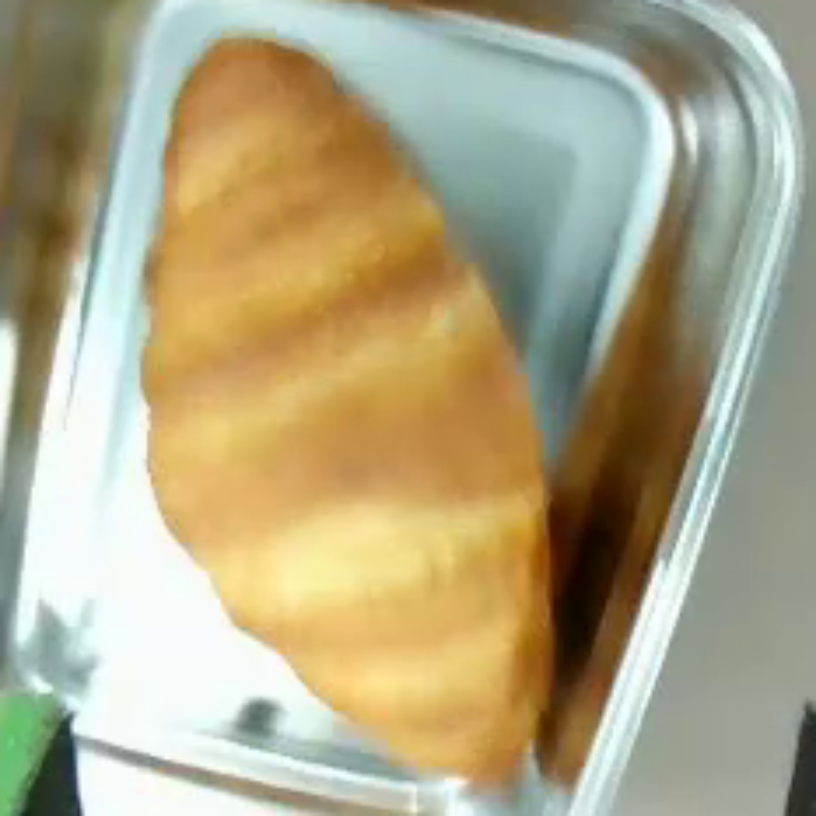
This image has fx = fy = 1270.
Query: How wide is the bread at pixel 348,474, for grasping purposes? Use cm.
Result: 6.2
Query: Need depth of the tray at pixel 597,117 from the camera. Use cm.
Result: 22.6
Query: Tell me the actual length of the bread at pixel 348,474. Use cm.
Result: 11.5
